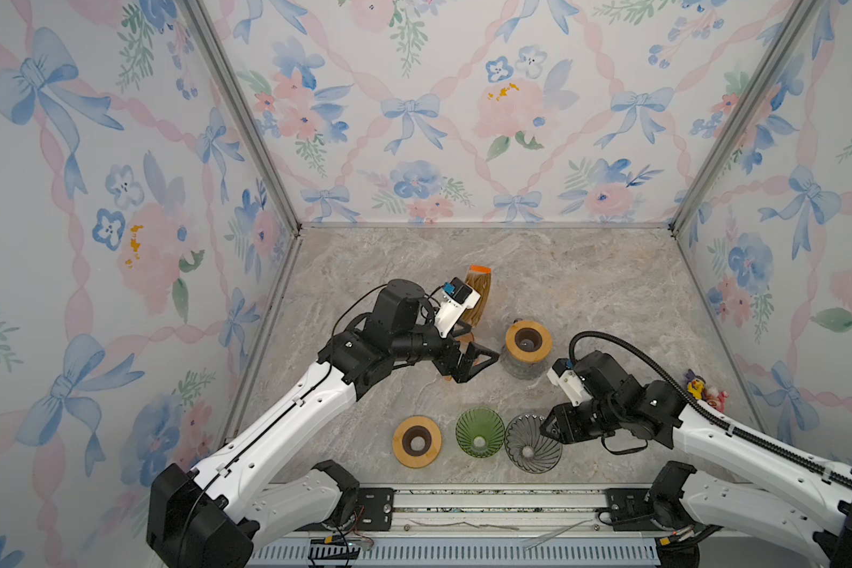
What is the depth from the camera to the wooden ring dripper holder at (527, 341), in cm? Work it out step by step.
True size ~ 9.6 cm
Edges: (512, 356), (542, 326)
Apparent size = sqrt((542 - 512)**2 + (356 - 326)**2) = 42 px
Focal length ~ 400 px
Depth = focal length * true size / apparent size = 400 * 9.6 / 42 = 91.4 cm
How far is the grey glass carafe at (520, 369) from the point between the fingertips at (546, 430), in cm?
14.8
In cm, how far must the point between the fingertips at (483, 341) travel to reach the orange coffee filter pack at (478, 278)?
30.8
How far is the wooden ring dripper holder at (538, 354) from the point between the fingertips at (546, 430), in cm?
14.9
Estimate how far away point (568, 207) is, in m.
1.248
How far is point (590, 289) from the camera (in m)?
1.100
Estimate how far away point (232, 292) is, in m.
0.952
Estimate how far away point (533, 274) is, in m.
1.135
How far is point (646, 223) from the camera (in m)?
1.292
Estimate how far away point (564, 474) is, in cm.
80.3
